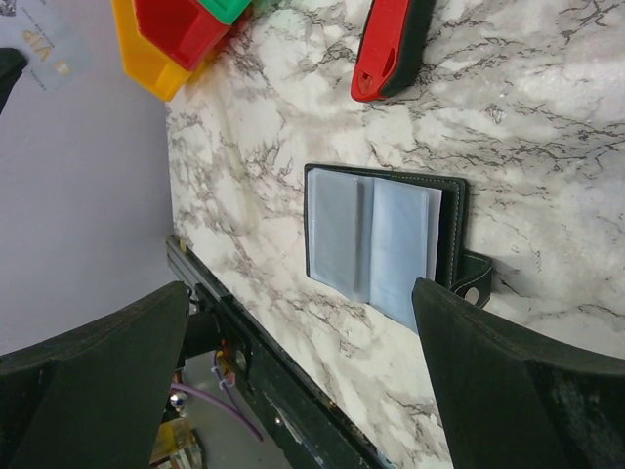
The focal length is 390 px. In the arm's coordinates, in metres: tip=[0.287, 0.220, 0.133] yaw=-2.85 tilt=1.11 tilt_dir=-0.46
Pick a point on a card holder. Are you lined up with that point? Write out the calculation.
Card holder: at (342, 253)
Where the gripper would land, going straight down: (478, 244)
Gap right in the picture ≈ -0.107 m
Gap up in the picture ≈ -0.026 m
Picture right, in the arm's axes = (cos(yaw), sin(yaw)) = (cos(-2.85), sin(-2.85)) = (-0.958, -0.287)
Picture up, in the arm's axes = (-sin(yaw), cos(yaw)) = (0.287, -0.958)
Move = gap right × picture right + gap up × picture up = -0.107 × (-0.958, -0.287) + (-0.026) × (0.287, -0.958) = (0.095, 0.056) m
Target = tip + move = (0.287, 0.220) + (0.095, 0.056) = (0.382, 0.276) m
Distance to move = √(0.095² + 0.056²) = 0.110 m
Lined up (within 0.02 m)? 0.110 ≥ 0.02, so no
